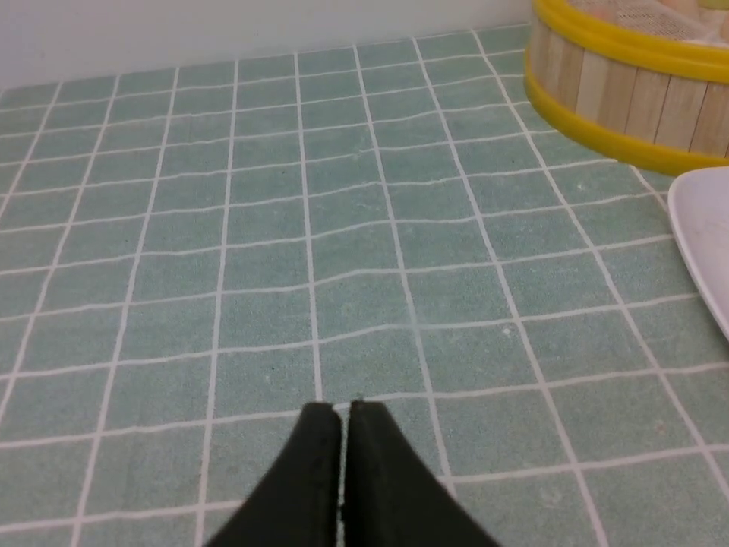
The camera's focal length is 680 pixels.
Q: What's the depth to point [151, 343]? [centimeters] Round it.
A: 32 centimeters or so.
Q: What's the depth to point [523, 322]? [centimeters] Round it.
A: 32 centimeters or so.
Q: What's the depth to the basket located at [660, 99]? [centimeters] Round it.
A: 37 centimeters or so.
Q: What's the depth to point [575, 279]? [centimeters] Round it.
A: 34 centimeters or so.
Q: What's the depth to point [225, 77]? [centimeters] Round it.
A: 54 centimeters or so.
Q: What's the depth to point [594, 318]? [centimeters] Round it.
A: 32 centimeters or so.
